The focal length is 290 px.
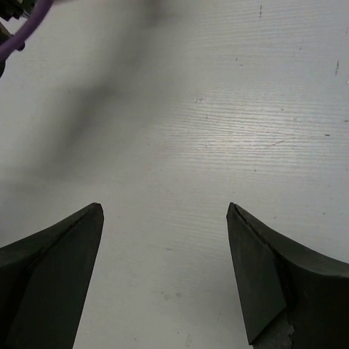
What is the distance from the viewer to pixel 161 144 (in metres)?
0.34

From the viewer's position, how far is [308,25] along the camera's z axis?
29.6cm

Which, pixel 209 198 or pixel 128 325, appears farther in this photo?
pixel 128 325

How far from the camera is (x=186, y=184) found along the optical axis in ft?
1.08

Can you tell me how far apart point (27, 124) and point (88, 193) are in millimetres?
149

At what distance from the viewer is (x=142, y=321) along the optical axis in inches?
13.31

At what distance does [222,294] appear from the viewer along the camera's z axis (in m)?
0.31

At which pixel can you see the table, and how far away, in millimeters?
(249,109), 312 millimeters

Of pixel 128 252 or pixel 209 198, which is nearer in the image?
pixel 209 198

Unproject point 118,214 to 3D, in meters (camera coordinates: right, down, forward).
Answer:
(-0.071, 0.050, 0.358)

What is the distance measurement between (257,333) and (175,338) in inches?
10.47

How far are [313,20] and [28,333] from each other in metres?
0.35

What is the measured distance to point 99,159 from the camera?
0.37 metres

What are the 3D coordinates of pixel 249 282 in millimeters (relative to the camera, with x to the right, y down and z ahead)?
(29, 41, 107)

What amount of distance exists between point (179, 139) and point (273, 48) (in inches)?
5.54

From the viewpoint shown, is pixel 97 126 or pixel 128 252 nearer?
pixel 128 252

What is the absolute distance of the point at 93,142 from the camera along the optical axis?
1.237 feet

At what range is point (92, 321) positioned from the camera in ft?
1.18
